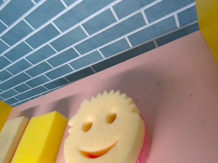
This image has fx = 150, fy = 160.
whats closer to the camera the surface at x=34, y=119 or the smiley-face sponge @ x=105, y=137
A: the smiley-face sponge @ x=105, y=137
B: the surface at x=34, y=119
A
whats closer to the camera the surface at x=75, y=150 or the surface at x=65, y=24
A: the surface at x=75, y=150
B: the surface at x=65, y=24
A
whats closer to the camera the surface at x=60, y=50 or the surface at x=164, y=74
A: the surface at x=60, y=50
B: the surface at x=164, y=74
B
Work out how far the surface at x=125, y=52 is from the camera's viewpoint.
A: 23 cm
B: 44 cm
B
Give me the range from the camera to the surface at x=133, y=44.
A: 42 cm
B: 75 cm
A
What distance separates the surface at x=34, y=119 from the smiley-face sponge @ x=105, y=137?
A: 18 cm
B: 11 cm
A
